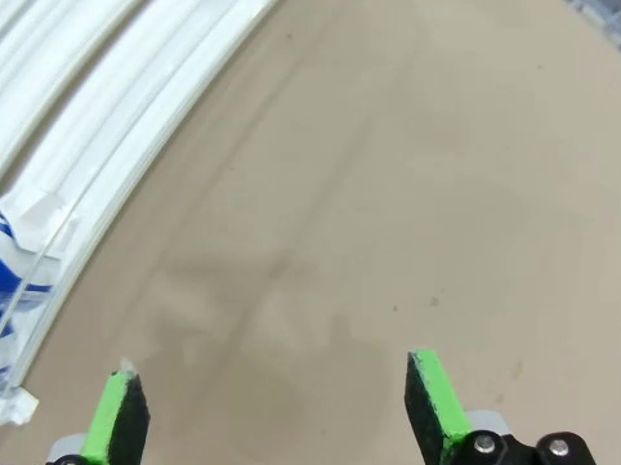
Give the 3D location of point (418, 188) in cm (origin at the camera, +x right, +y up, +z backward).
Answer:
(6.7, 2.8, -28.9)

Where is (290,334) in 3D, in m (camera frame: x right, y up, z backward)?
(-0.011, -0.058, -0.264)

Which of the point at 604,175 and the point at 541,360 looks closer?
the point at 541,360

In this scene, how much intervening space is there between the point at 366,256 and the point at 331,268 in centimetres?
2.2

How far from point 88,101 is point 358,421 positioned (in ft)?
0.82

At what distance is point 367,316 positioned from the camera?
0.894 ft

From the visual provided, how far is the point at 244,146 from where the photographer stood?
0.898 feet

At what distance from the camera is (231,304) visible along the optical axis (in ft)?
0.85

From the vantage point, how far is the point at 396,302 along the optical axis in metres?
0.28

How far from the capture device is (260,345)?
260 mm

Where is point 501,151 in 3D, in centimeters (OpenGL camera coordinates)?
(13.2, 5.7, -30.5)

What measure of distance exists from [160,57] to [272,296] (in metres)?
0.16

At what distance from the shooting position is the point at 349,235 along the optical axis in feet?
0.91

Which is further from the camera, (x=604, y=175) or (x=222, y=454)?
(x=604, y=175)

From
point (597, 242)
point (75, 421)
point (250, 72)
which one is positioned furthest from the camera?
point (597, 242)

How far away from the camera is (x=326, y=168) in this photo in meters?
0.28

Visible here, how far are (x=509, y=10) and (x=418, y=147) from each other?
15.8 centimetres

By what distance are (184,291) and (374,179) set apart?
5.15 inches

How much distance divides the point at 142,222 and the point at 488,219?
0.22 m

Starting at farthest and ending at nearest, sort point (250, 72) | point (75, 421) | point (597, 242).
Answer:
point (597, 242) → point (250, 72) → point (75, 421)

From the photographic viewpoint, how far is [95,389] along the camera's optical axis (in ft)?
0.79

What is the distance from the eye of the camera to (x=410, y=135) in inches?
11.54

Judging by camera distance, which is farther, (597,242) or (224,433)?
(597,242)
